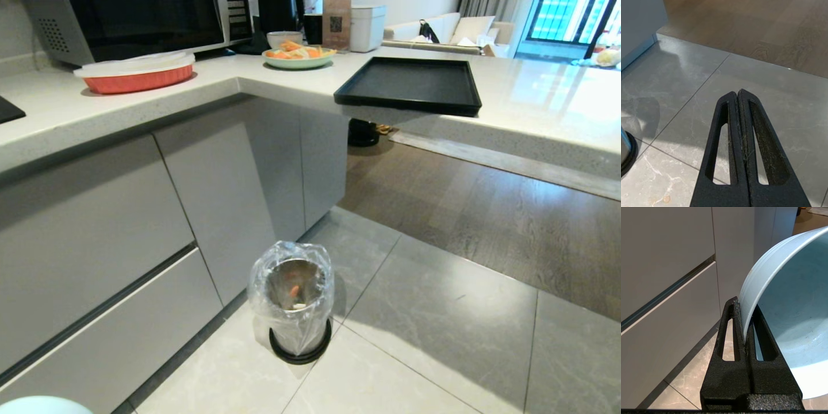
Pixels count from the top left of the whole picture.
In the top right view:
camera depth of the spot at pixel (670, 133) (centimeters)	97.4
